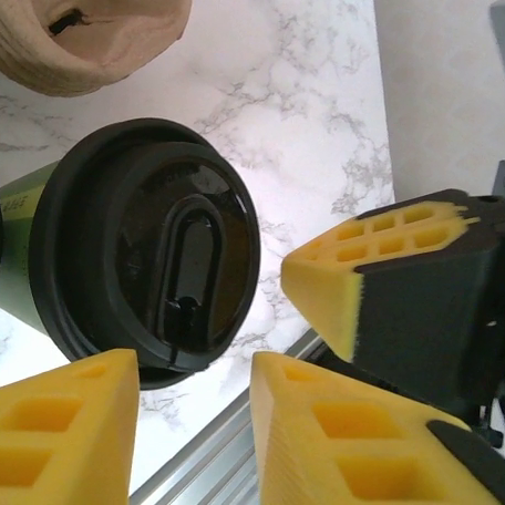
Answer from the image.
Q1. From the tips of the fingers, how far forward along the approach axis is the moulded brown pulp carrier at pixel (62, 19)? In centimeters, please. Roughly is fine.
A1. 16 centimeters

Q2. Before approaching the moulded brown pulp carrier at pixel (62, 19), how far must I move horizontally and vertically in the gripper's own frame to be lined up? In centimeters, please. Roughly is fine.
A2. left 7 centimeters; up 6 centimeters

